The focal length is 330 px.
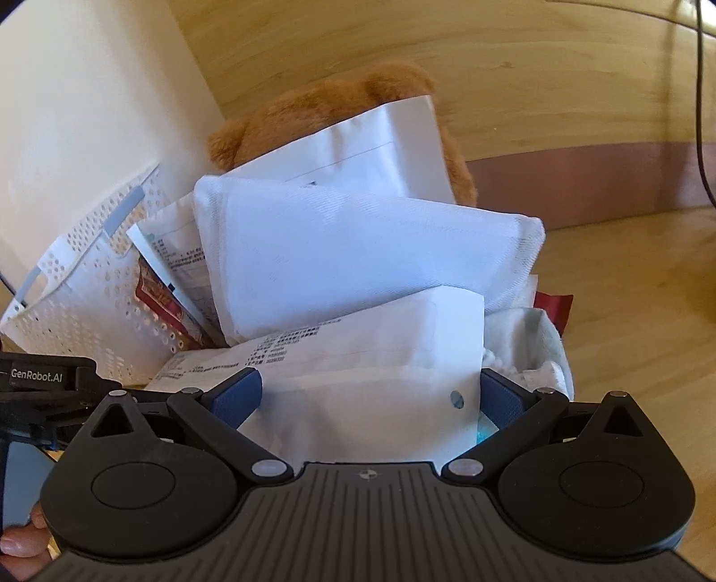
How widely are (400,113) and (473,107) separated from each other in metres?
0.094

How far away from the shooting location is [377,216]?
0.156m

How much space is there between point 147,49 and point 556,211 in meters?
0.421

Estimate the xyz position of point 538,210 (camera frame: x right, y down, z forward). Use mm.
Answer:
(153, -72, 263)

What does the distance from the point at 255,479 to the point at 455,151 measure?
19.5 centimetres

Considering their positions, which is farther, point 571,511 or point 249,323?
point 249,323

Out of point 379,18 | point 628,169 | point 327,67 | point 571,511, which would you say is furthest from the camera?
point 628,169

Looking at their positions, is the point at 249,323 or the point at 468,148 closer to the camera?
the point at 249,323

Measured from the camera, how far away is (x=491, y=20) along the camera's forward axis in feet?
0.499

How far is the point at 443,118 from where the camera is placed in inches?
8.33

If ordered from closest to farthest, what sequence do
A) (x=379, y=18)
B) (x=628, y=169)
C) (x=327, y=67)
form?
1. (x=379, y=18)
2. (x=327, y=67)
3. (x=628, y=169)

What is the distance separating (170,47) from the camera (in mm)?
212

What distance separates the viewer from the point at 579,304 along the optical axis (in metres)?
0.223

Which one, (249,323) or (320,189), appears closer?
(320,189)

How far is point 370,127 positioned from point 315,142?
3.0 centimetres

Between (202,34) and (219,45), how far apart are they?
0.056ft

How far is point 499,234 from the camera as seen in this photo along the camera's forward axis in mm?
149

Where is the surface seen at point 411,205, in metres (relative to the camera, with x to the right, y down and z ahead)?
(0.022, -0.041, 0.154)

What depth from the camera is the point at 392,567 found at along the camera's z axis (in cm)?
3.5

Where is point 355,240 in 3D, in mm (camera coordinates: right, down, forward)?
(-5, -25, 162)

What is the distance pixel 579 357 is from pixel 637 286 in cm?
9.3

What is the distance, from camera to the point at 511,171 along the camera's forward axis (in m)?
0.238

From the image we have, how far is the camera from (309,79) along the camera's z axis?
0.628ft
